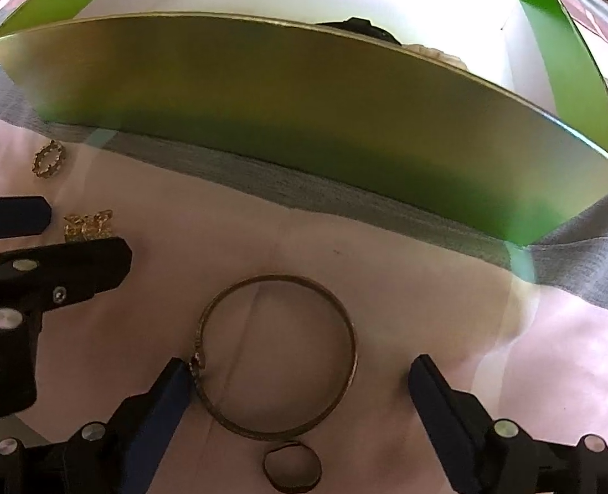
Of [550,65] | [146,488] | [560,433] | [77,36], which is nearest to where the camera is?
[146,488]

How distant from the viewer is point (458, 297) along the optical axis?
123mm

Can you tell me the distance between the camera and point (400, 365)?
117 mm

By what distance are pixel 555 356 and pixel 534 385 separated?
1.8cm

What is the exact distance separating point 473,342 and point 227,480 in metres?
0.106

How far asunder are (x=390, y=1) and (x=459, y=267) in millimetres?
207

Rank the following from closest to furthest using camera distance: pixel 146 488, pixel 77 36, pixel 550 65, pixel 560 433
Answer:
pixel 146 488 < pixel 77 36 < pixel 560 433 < pixel 550 65

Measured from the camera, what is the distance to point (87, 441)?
0.059 meters

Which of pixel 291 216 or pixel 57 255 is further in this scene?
pixel 291 216

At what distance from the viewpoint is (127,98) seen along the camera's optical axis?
122 mm

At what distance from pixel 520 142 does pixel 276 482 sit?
0.139 m

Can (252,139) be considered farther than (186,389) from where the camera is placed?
Yes

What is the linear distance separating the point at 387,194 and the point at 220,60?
0.084m

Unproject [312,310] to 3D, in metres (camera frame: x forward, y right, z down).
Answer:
(0.123, 0.003, 0.023)

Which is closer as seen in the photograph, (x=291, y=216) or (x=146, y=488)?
(x=146, y=488)

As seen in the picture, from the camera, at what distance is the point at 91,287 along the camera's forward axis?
0.310ft

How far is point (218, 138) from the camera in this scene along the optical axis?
0.448ft

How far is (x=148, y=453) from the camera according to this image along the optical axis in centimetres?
6.8

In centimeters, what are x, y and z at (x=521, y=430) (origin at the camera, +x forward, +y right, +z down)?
(6.4, 5.5, 4.5)

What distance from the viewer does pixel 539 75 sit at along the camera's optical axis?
143 millimetres

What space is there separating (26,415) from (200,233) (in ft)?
0.383

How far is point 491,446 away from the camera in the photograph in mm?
63

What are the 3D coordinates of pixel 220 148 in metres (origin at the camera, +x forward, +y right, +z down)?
(0.144, -0.037, -0.044)
